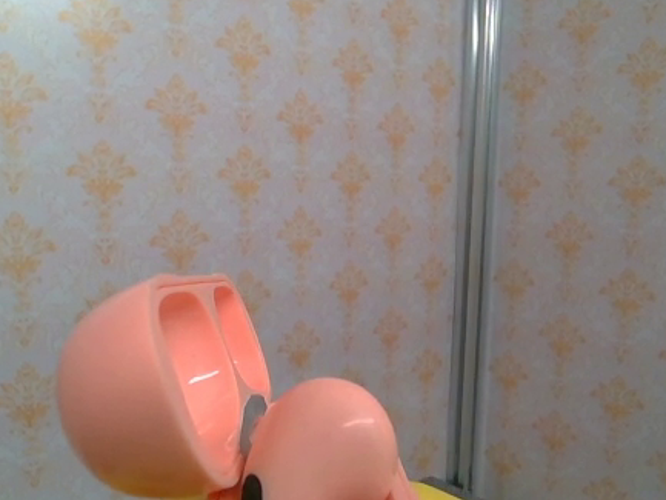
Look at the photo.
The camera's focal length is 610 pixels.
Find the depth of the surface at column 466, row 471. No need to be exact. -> 84 cm
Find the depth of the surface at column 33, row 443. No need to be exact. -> 49 cm
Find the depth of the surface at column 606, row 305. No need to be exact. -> 71 cm
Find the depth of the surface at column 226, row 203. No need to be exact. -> 60 cm
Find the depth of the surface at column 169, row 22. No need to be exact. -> 55 cm
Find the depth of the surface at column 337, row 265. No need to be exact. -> 69 cm
